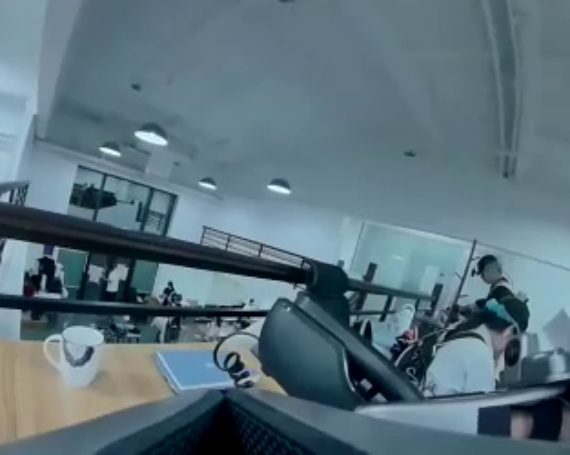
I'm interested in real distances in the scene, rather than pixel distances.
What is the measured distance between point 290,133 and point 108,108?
10.742ft

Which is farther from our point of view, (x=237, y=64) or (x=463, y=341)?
(x=237, y=64)

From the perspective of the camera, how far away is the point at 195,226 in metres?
6.525

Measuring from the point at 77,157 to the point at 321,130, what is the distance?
4855 mm

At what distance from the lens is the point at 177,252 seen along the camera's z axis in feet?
2.526

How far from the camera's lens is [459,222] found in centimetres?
523.9

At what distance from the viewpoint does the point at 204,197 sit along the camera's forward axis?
21.823 feet

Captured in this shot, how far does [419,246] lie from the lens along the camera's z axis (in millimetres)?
5441

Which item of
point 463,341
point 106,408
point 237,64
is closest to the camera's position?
point 106,408

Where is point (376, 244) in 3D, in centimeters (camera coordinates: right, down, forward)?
(189.9, 33.7, 580.8)

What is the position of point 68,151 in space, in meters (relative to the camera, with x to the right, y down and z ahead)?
(-4.350, -1.729, 4.508)

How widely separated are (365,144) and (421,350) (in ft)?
13.839

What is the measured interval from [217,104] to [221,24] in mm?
1581

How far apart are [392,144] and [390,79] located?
1536 millimetres

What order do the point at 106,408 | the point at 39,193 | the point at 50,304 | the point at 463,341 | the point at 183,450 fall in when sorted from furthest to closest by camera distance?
the point at 39,193 → the point at 463,341 → the point at 50,304 → the point at 106,408 → the point at 183,450

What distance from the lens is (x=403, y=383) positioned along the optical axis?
137 mm

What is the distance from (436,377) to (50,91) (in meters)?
3.949

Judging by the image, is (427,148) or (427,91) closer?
(427,91)

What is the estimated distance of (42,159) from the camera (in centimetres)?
409.4

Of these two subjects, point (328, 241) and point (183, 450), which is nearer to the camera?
point (183, 450)

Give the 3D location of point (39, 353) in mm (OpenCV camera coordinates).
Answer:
(-456, 237, 350)

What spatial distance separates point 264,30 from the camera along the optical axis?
263.4 centimetres

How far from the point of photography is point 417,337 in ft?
3.464
